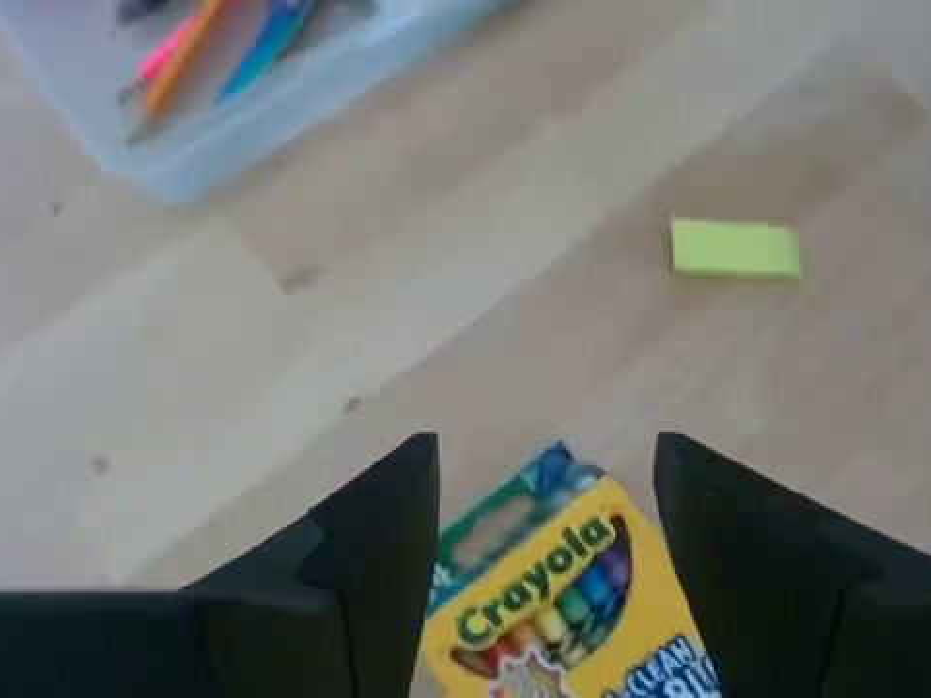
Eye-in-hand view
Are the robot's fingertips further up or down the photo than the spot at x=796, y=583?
up
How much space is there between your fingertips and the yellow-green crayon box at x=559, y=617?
8.4 centimetres
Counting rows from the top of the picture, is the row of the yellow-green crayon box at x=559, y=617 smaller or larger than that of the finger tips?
larger
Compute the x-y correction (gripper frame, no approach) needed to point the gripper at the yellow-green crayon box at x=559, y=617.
right 0.8 centimetres; down 7.2 centimetres
